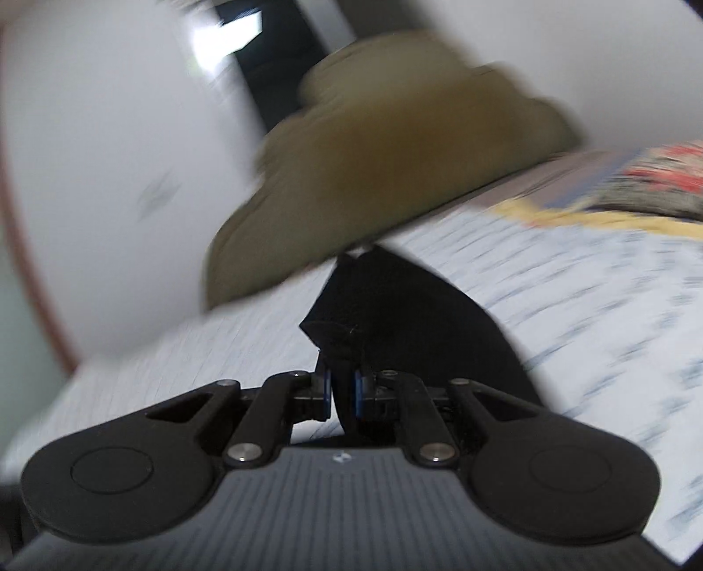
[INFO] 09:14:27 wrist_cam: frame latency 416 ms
please estimate depth for the olive headboard at (387,167)
119.8 cm.
Estimate how far from the lens the point at (371,144) is.
117.0 cm.
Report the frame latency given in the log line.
416 ms
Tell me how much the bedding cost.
Can't tell from the photo.
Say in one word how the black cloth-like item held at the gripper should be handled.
Gently
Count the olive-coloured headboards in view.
There is one olive-coloured headboard.
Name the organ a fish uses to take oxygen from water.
A fish uses its gills to take oxygen from water.
